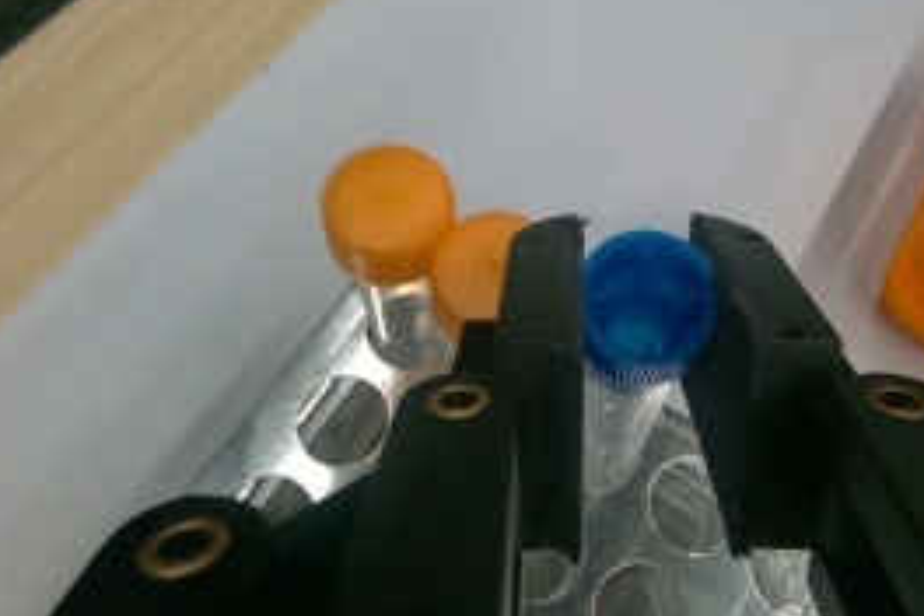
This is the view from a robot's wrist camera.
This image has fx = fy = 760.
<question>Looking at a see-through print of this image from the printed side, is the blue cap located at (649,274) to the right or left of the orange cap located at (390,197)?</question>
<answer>Right.</answer>
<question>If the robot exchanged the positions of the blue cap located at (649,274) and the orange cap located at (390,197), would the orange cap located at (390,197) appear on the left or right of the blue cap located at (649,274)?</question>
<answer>Right.</answer>
